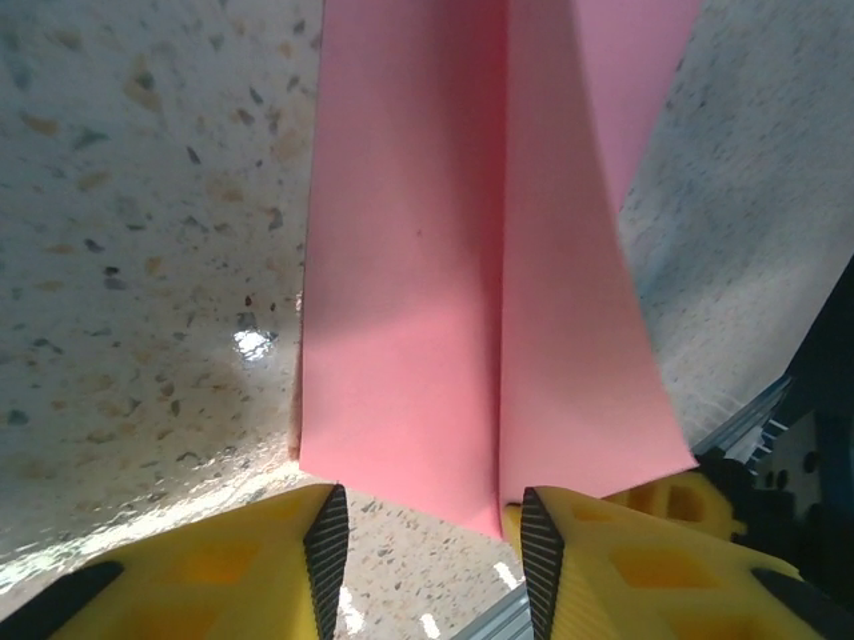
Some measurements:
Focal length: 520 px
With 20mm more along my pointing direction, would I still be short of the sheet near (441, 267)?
Yes
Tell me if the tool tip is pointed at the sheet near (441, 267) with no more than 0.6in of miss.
No
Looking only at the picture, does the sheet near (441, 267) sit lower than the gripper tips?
No
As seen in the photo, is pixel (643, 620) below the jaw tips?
Yes
